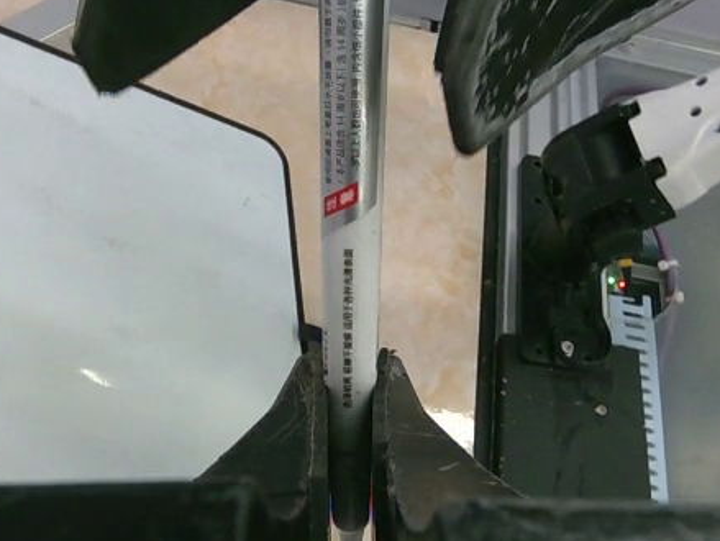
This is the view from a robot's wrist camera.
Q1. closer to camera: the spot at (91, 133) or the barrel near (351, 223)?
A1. The barrel near (351, 223)

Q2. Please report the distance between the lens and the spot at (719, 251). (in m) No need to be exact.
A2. Approximately 0.57 m

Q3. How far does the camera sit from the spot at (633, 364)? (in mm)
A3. Approximately 503 mm

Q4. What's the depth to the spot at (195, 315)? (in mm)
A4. Approximately 399 mm

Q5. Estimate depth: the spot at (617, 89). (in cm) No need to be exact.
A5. Approximately 65 cm

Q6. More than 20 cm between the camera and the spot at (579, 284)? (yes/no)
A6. Yes

